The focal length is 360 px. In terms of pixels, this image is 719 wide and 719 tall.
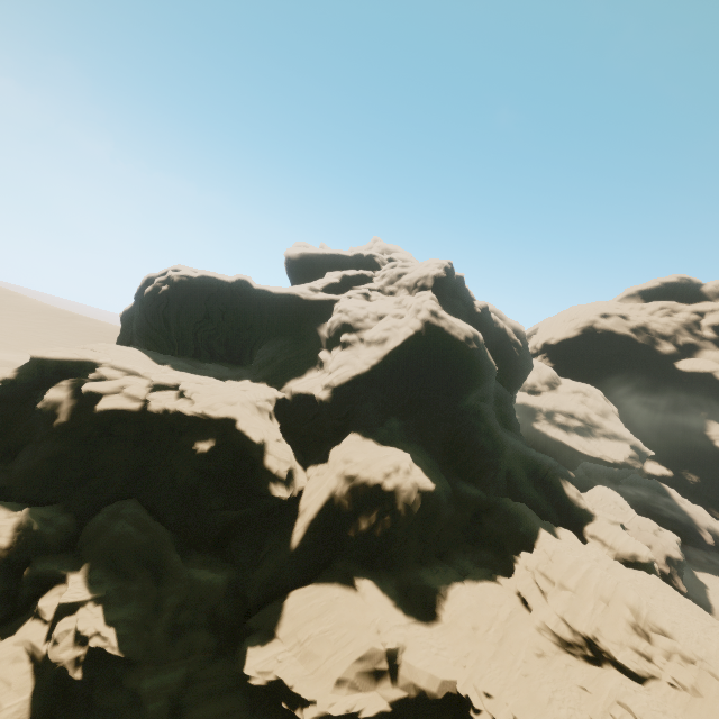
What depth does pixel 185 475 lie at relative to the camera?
90.1 ft

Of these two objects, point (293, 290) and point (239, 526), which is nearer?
point (239, 526)

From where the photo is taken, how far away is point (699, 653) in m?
21.2

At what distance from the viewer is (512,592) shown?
25750 millimetres

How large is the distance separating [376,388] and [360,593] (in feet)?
65.4

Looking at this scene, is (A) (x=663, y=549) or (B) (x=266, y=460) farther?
(A) (x=663, y=549)

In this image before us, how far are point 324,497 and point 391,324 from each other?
22.5 m

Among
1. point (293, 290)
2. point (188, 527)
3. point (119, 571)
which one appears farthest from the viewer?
point (293, 290)

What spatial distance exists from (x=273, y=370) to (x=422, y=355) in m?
17.1

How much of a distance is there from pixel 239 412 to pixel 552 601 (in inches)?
1001

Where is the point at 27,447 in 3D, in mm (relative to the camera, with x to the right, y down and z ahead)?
(-26462, 7030, 28656)

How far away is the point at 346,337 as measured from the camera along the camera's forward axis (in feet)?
141

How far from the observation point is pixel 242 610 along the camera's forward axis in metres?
24.4

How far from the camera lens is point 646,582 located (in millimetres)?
32562

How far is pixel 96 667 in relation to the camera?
18766 millimetres

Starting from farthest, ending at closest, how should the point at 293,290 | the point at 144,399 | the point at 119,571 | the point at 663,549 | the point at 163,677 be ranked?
1. the point at 663,549
2. the point at 293,290
3. the point at 144,399
4. the point at 119,571
5. the point at 163,677

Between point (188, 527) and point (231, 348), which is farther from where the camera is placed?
point (231, 348)

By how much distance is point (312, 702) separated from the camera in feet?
59.4

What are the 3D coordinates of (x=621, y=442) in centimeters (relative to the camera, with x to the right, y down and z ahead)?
(5555, 1748, 7612)

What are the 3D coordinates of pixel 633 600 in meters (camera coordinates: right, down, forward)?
(17.91, 15.77, 23.53)

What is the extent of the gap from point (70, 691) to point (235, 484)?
1248 centimetres

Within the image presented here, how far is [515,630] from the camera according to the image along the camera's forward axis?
2233 cm

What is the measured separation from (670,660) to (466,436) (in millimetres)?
22179
